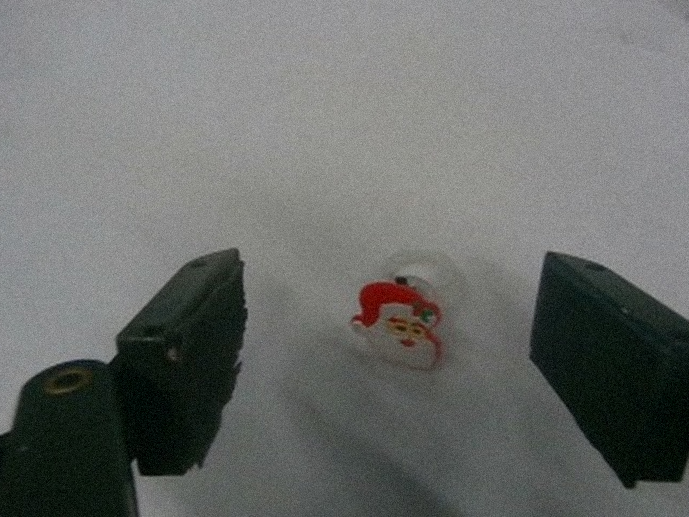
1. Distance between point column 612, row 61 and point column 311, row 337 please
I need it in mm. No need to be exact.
155 mm
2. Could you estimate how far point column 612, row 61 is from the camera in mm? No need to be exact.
178 mm
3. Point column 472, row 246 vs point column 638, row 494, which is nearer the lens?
Point column 638, row 494
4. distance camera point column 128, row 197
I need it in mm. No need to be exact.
158 mm
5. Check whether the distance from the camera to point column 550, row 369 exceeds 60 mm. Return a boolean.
True
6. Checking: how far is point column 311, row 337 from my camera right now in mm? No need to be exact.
130 mm
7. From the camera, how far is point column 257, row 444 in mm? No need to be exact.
117 mm
